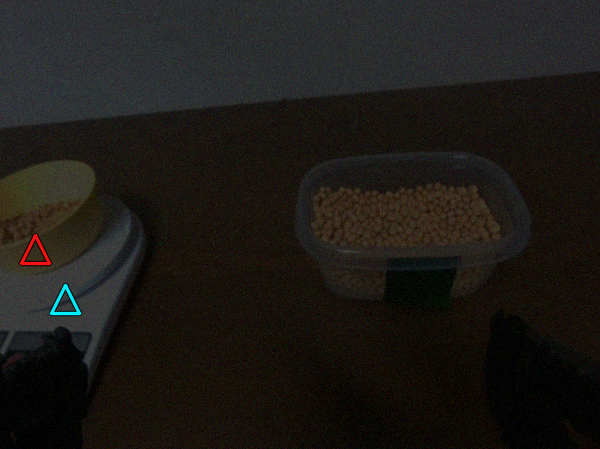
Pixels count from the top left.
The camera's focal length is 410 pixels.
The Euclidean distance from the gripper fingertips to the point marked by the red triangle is 28.3 centimetres.
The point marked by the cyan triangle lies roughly 29.0 centimetres from the fingertips.
